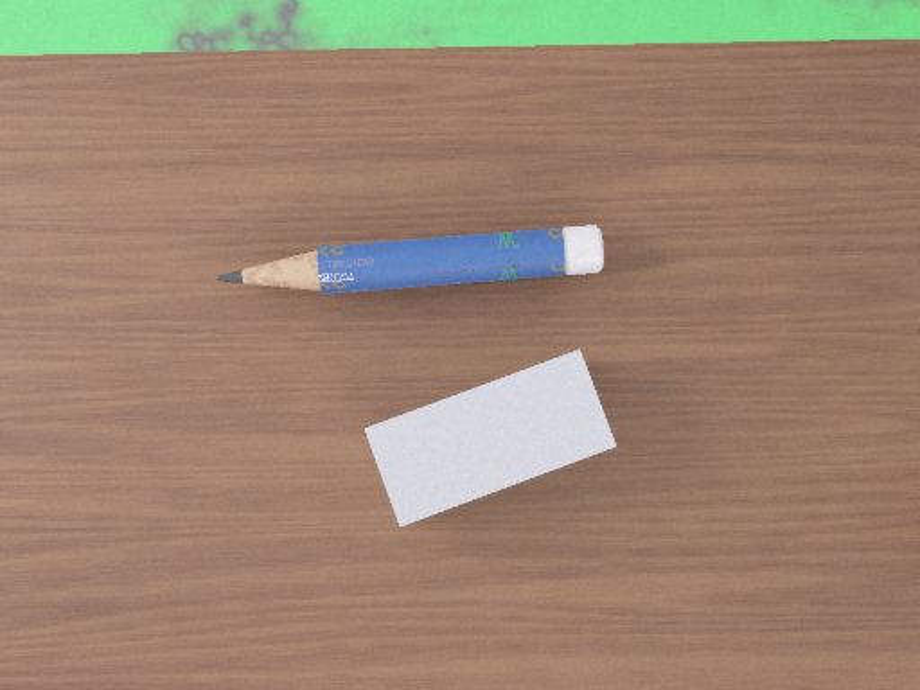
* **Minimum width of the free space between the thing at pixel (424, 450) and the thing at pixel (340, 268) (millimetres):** 23 mm
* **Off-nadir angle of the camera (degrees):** 5°
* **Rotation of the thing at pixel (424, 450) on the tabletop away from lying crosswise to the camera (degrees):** 20°
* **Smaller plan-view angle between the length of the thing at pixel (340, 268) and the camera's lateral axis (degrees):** 5°
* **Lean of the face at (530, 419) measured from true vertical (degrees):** 90°
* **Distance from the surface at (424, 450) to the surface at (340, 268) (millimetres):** 58 mm
